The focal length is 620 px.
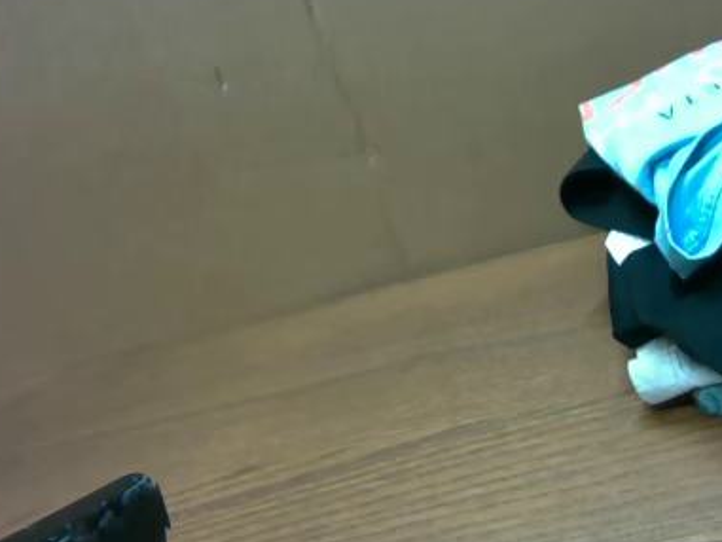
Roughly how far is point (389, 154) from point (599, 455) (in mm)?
360

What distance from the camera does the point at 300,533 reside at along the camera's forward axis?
0.369 m

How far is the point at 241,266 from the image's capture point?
676mm

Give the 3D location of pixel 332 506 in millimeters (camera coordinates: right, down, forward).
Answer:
(-16, 145, 381)

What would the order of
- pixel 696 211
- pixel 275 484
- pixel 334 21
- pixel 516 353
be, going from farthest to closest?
pixel 334 21 > pixel 516 353 > pixel 275 484 > pixel 696 211

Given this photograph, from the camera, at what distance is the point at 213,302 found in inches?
27.63

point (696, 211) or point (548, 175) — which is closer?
point (696, 211)

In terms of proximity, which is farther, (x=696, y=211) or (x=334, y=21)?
(x=334, y=21)

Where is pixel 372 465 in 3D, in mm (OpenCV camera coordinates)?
(8, 127, 401)

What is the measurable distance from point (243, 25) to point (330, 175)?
0.496 feet

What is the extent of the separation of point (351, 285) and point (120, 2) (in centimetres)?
33.1

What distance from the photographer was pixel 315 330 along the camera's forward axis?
2.037ft

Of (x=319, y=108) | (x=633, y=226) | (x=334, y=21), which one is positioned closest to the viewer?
(x=633, y=226)

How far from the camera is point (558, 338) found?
453mm

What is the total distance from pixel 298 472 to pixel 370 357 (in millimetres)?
135

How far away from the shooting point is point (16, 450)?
617 mm

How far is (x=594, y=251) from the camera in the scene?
1.837ft

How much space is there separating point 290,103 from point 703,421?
440mm

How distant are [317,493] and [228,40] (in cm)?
39.5

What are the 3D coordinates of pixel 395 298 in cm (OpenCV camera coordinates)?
(3.6, 2.8, 62.6)

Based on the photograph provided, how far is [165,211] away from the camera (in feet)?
2.154

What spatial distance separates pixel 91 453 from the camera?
55.5cm

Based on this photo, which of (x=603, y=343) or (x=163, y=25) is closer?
(x=603, y=343)
